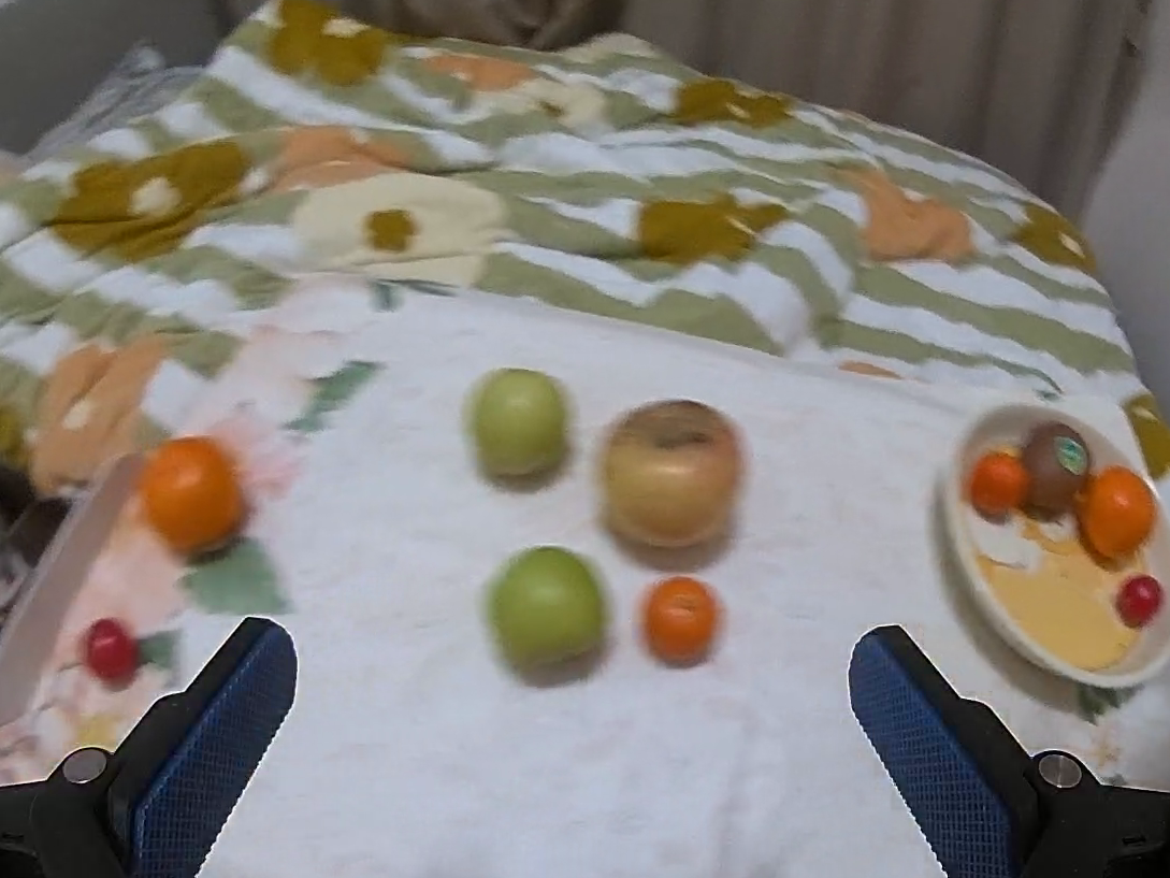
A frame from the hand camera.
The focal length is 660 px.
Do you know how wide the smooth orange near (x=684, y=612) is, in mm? About 34 millimeters across.
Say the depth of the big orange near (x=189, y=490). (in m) 0.290 meters, roughly.
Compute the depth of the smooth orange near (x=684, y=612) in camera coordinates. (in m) The smooth orange near (x=684, y=612) sits about 0.278 meters away.
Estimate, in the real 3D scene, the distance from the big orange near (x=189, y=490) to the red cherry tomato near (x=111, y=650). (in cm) 9.3 centimeters
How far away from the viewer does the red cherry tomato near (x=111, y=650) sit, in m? I'd estimate 0.252 meters.
